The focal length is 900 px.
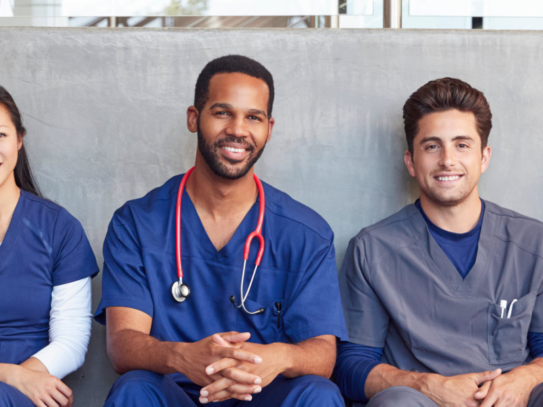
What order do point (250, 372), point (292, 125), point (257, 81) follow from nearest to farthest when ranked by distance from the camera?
point (250, 372) < point (257, 81) < point (292, 125)

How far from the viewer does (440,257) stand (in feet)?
8.46

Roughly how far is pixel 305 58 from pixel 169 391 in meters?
1.28

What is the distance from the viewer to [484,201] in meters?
2.74

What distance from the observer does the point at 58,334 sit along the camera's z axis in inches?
92.0

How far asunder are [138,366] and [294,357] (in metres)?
0.37

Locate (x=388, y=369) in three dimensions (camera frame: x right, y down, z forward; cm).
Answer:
(29, 43, 237)

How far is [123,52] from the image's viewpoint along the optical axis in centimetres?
284

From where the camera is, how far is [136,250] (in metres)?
2.35

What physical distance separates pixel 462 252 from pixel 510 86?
0.70 meters

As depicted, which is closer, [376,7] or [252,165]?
[252,165]

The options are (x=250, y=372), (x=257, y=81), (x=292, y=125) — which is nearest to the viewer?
(x=250, y=372)

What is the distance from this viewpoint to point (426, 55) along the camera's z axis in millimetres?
2994

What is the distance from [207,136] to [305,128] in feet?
2.17

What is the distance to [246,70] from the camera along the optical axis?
7.90 ft

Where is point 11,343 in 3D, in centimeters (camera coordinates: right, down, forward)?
(-70, 38, 234)

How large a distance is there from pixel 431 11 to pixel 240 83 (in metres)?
1.04

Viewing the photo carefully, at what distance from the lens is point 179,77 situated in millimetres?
2870

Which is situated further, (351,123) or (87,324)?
(351,123)

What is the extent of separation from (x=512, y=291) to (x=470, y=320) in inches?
5.8

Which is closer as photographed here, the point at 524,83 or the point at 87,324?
the point at 87,324

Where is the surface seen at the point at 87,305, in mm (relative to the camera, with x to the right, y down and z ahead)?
(-504, 282, 2421)

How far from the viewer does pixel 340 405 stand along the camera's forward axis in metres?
2.06
